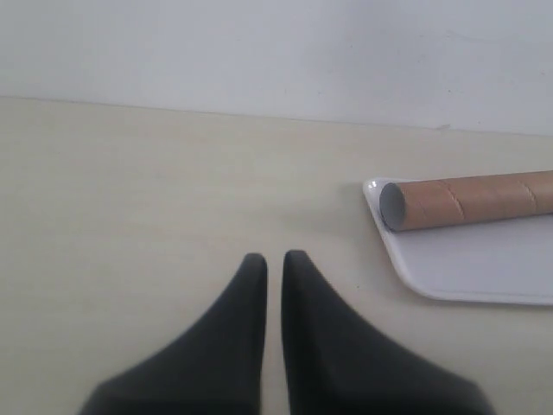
- Is the point at (x=198, y=198) further away from the camera than the point at (x=521, y=150)? (yes/no)
- no
- How far is the point at (x=57, y=67) from where the picture was taken?
- 62.8cm
- As seen in the photo, which lies farther from the camera: the point at (x=462, y=355) or the point at (x=522, y=43)?
- the point at (x=522, y=43)
- Which is closer to the camera if you compare the point at (x=444, y=331) and the point at (x=121, y=150)?
- the point at (x=444, y=331)
